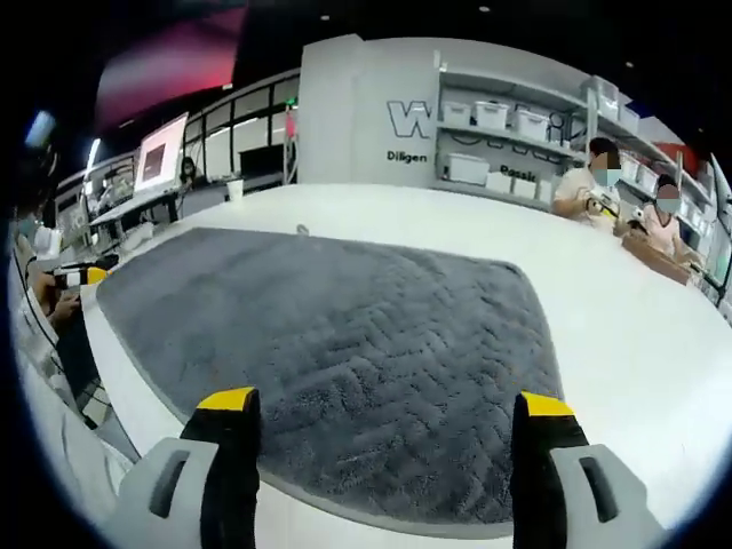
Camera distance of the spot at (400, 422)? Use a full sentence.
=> The picture puts the spot at (400, 422) at a depth of 125 mm.
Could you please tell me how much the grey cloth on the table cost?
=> I can't tell its price from the photo.
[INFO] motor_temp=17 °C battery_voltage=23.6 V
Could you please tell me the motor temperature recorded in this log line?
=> 17 °C
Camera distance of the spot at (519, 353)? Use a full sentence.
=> From the viewpoint of this photo, the spot at (519, 353) is 170 mm away.
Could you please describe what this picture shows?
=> A wide-angle view shows a dark grey textured cloth lying on a white table between two yellow-tipped gripper fingers, with people and shelves of white containers in the background.
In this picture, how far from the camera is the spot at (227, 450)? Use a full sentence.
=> Relative to the camera, the spot at (227, 450) sits at a depth of 55 mm.
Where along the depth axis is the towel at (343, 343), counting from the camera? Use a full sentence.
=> From the lens, the towel at (343, 343) is about 184 mm away.
